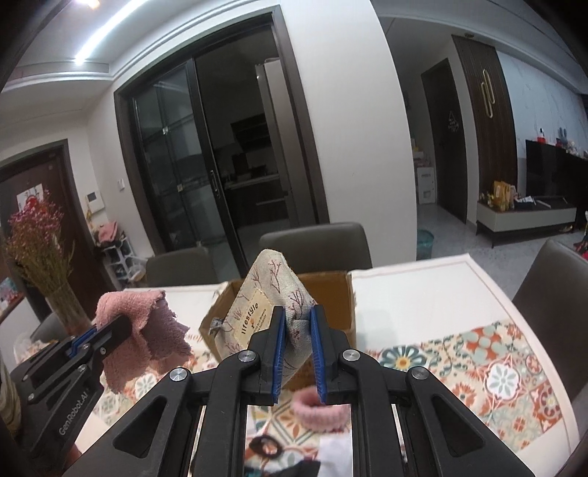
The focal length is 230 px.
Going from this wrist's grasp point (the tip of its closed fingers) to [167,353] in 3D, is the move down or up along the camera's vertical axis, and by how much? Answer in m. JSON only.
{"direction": "down", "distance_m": 0.046}

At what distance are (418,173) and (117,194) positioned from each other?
3786mm

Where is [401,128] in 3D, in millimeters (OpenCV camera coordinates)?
(609, -731, 1090)

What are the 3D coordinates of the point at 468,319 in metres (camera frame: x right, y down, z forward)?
(0.362, 0.141, 0.365)

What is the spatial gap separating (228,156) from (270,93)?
230.7cm

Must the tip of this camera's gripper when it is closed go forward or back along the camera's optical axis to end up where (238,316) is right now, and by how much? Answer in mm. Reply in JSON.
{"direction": "forward", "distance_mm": 21}

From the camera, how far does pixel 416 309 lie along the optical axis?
44.2 cm

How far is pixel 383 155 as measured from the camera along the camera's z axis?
1.185 m

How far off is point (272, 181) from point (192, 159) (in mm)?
1875

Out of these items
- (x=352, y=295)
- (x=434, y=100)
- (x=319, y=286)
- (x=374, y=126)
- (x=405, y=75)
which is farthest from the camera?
(x=405, y=75)

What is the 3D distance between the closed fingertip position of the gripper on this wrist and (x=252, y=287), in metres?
0.037

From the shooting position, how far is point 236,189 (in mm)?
3361

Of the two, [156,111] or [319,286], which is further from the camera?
[156,111]

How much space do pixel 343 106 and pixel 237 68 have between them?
6.715ft

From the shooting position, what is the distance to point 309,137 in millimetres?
1206

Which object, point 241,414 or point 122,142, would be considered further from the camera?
point 122,142

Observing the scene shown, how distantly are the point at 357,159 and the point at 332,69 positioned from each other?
586 mm

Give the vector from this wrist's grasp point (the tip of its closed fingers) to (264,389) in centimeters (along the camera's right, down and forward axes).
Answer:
(-1.2, 0.9, -6.5)

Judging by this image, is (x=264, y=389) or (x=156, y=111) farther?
(x=156, y=111)

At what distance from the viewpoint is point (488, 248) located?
167.1 cm

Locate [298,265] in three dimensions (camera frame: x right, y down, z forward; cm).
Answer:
(0.2, 4.1, 73.4)

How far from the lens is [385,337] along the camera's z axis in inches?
15.81

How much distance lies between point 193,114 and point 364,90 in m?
1.155

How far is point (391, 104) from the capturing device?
1.030 meters

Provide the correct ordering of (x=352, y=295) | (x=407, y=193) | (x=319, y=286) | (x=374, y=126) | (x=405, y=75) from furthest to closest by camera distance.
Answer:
(x=405, y=75) > (x=407, y=193) > (x=374, y=126) > (x=319, y=286) > (x=352, y=295)

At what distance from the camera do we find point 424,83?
222.0 centimetres

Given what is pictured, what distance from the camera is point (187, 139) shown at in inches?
54.35
